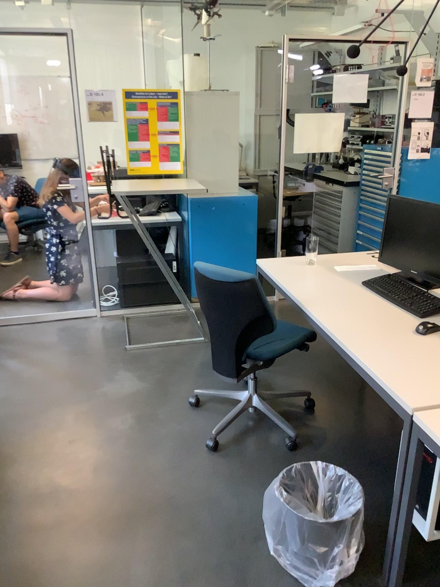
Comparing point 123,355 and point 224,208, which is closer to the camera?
point 123,355

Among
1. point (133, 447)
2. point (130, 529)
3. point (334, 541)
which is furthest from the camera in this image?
point (133, 447)

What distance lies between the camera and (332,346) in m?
1.88

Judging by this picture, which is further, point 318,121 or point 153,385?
point 318,121

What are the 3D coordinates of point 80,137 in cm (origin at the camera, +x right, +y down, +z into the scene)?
(-100, -107, 351)

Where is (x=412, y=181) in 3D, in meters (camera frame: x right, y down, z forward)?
(1.63, -0.89, 4.11)

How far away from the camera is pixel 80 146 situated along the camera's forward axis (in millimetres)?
3516

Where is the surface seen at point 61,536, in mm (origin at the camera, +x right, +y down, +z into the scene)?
(-613, 972, 1905)

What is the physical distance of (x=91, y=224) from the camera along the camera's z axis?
391 centimetres

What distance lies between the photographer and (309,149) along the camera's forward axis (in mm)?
3998

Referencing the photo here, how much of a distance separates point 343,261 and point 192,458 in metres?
1.38

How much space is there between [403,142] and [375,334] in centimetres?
282

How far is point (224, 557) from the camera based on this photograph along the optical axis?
181 centimetres

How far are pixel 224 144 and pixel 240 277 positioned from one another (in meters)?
2.04

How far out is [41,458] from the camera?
7.64 ft

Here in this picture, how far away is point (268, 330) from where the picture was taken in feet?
7.46

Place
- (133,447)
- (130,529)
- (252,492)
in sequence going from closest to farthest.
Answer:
(130,529)
(252,492)
(133,447)

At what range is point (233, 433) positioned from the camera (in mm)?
2480

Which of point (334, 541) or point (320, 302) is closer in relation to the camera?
point (334, 541)

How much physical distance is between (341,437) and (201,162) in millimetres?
2369

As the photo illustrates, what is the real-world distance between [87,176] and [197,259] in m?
1.09

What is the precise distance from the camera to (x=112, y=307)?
409 cm

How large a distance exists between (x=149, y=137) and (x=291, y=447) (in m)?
2.43
